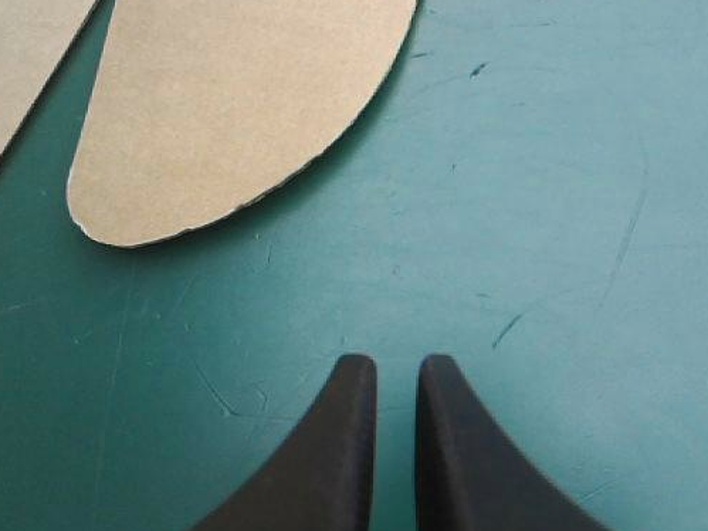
Prompt: What depth does the camera see the spot at column 77, row 80 at? (in centimetres) Just the number.
Response: 22

Prompt: In this photo, does the spot at column 420, row 166 lie less than 10 cm from the point the shot was taken from? Return a boolean.
Response: false

Prompt: Looking at this photo, is the spot at column 341, row 51 farther from the camera than the spot at column 439, row 520? Return a boolean.
Response: true

Prompt: Let me know whether the spot at column 332, row 181 is farther from the camera than 10 cm. Return a boolean.
Response: true

Prompt: Checking: how far is the spot at column 94, row 179 from my camera right now? (in centimetres) Just the number.
Response: 21

